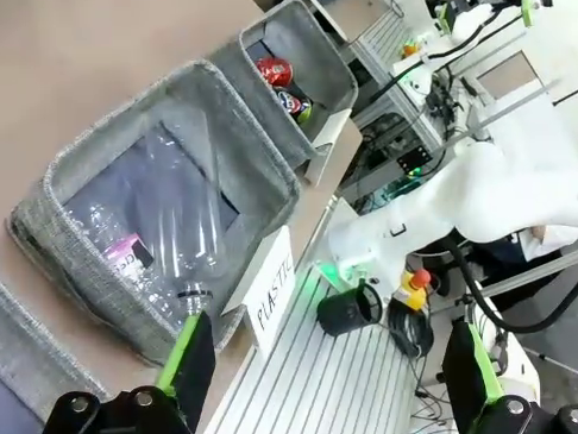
Could you estimate how far the surface at (x=319, y=104) is from the camera?
Answer:
Close to 83.9 cm.
Where along the depth axis is the surface at (x=261, y=320), counting from the camera?
Answer:
Somewhere near 44.9 cm.
I need to know if the surface at (x=138, y=247) is closer than 70 cm to the camera. Reply YES or NO.
Answer:
YES
Please give distance of the surface at (x=138, y=247) from the surface at (x=374, y=75).
Answer:
About 157.8 cm apart.
